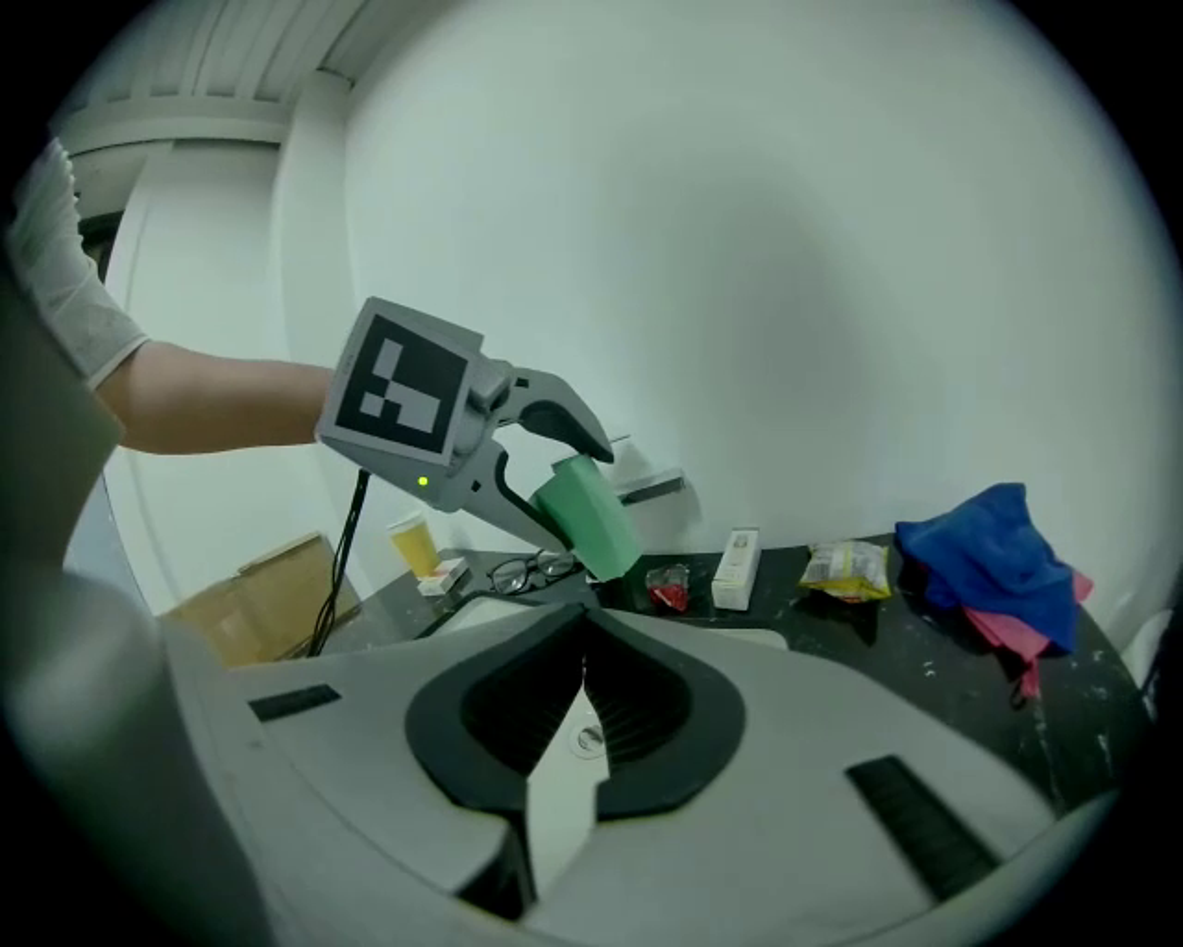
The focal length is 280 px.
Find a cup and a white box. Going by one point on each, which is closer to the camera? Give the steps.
Cup: pixel (586, 515), depth: about 20.7 cm
White box: pixel (734, 563), depth: about 25.7 cm
Depths: 20.7 < 25.7
Answer: cup
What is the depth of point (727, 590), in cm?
23.3
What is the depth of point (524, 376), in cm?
18.4
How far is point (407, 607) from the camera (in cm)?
41.5
